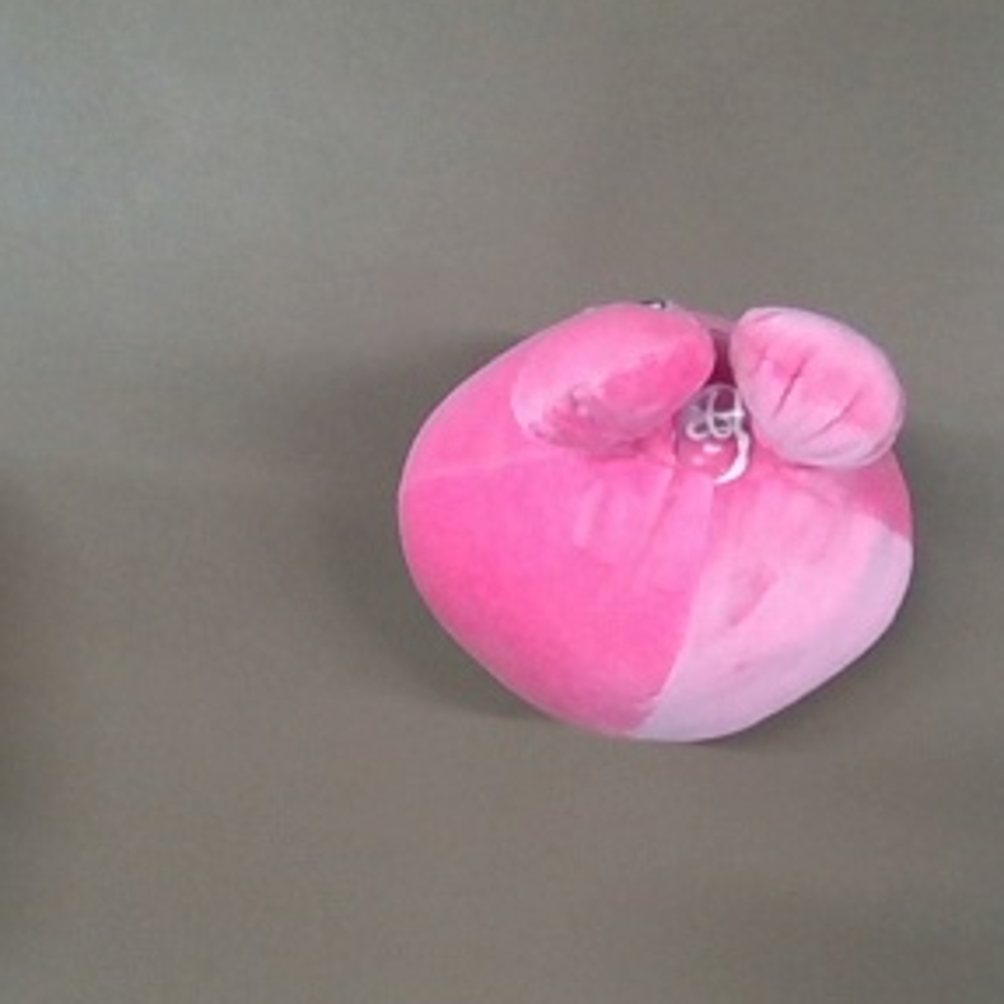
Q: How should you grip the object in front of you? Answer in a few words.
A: Gently squeeze its soft body
Q: Looking at the picture, what's the actual width of the toy located at (645, 543)? Report lengths in inches.
A: approx. 7 in
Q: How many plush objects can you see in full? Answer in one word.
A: One
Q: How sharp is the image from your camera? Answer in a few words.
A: Slightly soft and grainy
